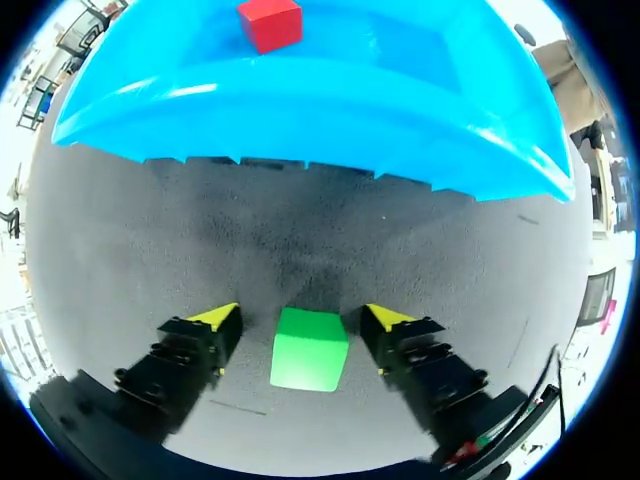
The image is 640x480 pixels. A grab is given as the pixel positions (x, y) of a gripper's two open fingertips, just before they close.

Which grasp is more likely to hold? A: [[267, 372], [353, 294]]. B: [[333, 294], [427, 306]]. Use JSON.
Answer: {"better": "A", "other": "slips"}

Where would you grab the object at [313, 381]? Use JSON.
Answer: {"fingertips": [[257, 333], [359, 343]]}

